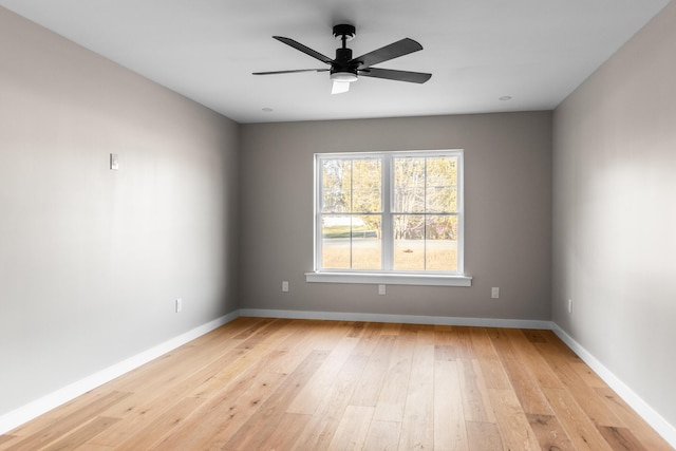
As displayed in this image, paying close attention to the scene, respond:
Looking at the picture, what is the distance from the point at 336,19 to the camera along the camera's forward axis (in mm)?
2854

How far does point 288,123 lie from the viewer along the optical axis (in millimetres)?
5766

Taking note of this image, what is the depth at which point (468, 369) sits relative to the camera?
3.82 m

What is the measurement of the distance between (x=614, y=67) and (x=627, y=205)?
1032 mm

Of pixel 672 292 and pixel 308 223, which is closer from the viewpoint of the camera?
pixel 672 292

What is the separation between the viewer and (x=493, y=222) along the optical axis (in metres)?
5.30

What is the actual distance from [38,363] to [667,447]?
363cm

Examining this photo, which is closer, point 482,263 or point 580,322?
point 580,322

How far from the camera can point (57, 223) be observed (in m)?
3.07

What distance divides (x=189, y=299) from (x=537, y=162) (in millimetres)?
3954

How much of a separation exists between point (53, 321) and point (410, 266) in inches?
145

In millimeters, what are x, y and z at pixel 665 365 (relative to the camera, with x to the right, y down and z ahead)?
(1839, 788, 2668)

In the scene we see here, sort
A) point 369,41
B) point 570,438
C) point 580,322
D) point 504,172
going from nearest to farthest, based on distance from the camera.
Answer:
point 570,438
point 369,41
point 580,322
point 504,172

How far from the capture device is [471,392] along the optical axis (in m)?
3.31

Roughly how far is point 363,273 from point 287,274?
93cm

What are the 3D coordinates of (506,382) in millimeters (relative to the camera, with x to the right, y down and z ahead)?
(1239, 1157, 3498)

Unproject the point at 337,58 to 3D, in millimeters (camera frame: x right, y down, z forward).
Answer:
(-3, -1058, 3018)

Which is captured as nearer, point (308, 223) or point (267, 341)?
point (267, 341)

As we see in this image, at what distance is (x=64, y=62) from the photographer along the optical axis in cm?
315

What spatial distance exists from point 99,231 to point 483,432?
2.90 m

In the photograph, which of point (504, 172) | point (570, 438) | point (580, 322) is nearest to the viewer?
point (570, 438)

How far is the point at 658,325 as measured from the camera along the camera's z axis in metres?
2.77

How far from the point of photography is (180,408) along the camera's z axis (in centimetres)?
302
